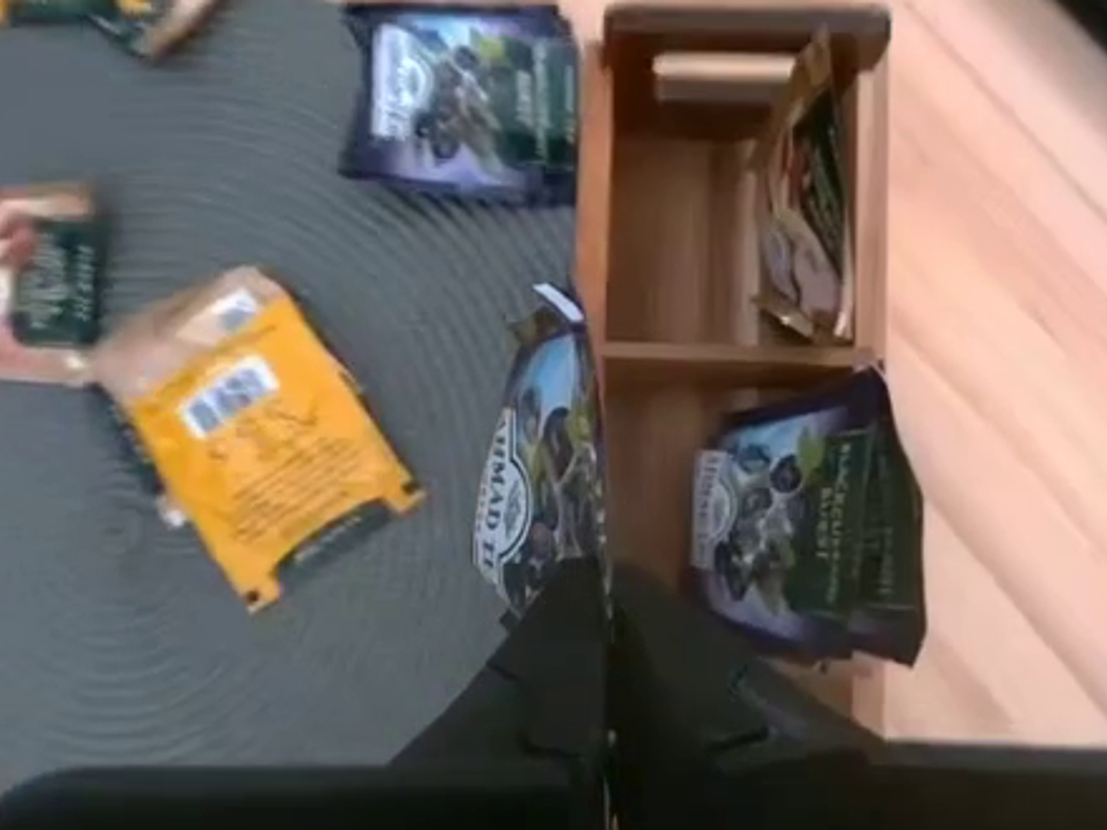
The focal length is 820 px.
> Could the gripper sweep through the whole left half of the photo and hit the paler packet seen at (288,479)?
yes
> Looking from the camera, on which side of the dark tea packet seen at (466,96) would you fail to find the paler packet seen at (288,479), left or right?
right
